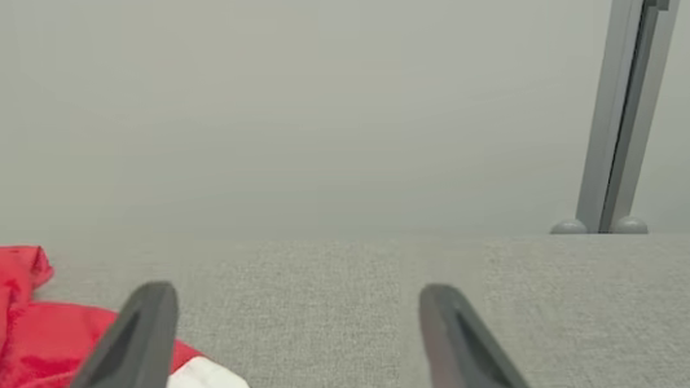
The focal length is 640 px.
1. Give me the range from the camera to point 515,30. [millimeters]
653 millimeters.
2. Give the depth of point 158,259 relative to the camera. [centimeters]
42.3 centimeters.
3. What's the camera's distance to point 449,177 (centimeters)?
71.5 centimeters.
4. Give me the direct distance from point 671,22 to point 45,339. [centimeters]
63.6 centimeters.
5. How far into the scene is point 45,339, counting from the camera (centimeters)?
26.8 centimeters.
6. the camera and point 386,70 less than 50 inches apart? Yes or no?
Yes.
